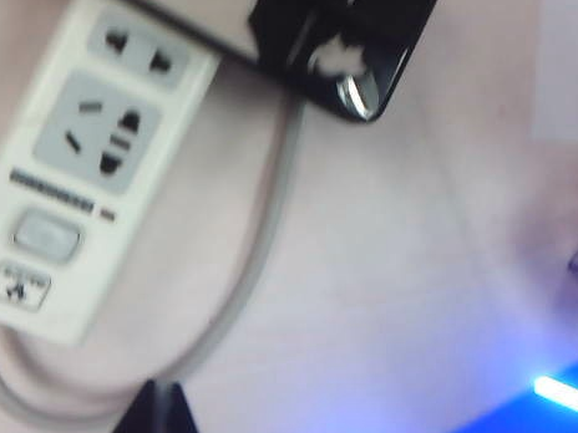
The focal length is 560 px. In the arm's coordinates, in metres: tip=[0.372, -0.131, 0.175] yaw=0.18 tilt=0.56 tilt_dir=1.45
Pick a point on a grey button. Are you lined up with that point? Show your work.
Grey button: at (46, 237)
Going straight down, the gripper lands at: (130, 263)
Error right in the picture ≈ -0.030 m
Error up in the picture ≈ 0.015 m
Picture right, in the arm's axes = (cos(yaw), sin(yaw)) = (cos(0.18), sin(0.18)) = (0.984, 0.179)
Picture up, in the arm's axes = (-sin(yaw), cos(yaw)) = (-0.179, 0.984)
Move = error right × picture right + error up × picture up = -0.030 × (0.984, 0.179) + 0.015 × (-0.179, 0.984) = (-0.032, 0.009) m
Target = tip + move = (0.372, -0.131) + (-0.032, 0.009) = (0.340, -0.122) m
Distance to move = √((-0.032)² + 0.009²) = 0.033 m
Lined up (within 0.02 m)? 0.033 ≥ 0.02, so no
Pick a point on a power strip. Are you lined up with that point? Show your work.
Power strip: at (76, 183)
Going straight down, the gripper lands at: (130, 263)
Error right in the picture ≈ -0.020 m
Error up in the picture ≈ 0.033 m
Picture right, in the arm's axes = (cos(yaw), sin(yaw)) = (cos(0.18), sin(0.18)) = (0.984, 0.179)
Picture up, in the arm's axes = (-sin(yaw), cos(yaw)) = (-0.179, 0.984)
Move = error right × picture right + error up × picture up = -0.020 × (0.984, 0.179) + 0.033 × (-0.179, 0.984) = (-0.026, 0.029) m
Target = tip + move = (0.372, -0.131) + (-0.026, 0.029) = (0.346, -0.102) m
Distance to move = √((-0.026)² + 0.029²) = 0.039 m
Lined up (within 0.02 m)? 0.039 ≥ 0.02, so no
